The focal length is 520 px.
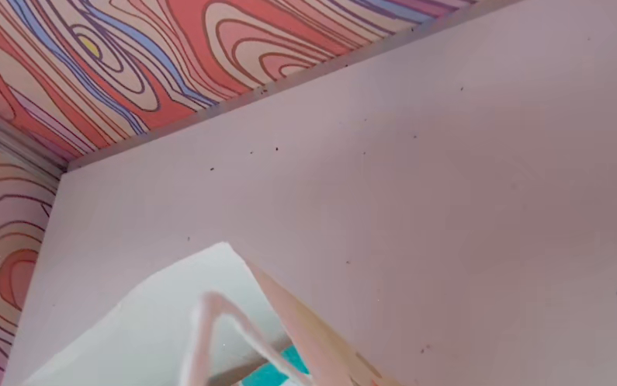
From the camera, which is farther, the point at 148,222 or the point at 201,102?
the point at 201,102

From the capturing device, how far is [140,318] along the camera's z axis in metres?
0.202

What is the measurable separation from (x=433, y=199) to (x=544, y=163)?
0.283 ft

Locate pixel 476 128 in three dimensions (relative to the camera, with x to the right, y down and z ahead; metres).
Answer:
(0.141, -0.047, 0.478)

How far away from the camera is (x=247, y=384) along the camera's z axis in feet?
0.723

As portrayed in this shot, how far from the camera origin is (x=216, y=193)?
62.4 cm

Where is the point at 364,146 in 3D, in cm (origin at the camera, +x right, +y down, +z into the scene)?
(5.2, -3.9, 53.5)

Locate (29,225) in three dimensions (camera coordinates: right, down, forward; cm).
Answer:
(-47.4, 5.2, 85.4)

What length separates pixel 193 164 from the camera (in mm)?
674

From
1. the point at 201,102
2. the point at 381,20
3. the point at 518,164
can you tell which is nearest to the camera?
the point at 518,164

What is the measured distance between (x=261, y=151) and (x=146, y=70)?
21.0 cm

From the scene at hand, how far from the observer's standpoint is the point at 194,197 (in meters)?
0.643

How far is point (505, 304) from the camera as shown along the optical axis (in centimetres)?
38.6

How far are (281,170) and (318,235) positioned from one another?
0.339ft

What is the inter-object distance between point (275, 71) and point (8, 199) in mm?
497

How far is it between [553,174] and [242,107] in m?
0.379

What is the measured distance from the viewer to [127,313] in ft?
0.651

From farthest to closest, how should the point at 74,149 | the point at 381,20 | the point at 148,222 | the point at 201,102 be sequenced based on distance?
the point at 74,149, the point at 201,102, the point at 148,222, the point at 381,20

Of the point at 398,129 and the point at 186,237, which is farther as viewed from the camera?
the point at 186,237

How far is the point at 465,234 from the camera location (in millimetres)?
431

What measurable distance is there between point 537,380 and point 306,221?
253 mm

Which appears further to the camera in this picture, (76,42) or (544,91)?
(76,42)

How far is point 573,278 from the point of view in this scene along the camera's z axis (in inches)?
14.69
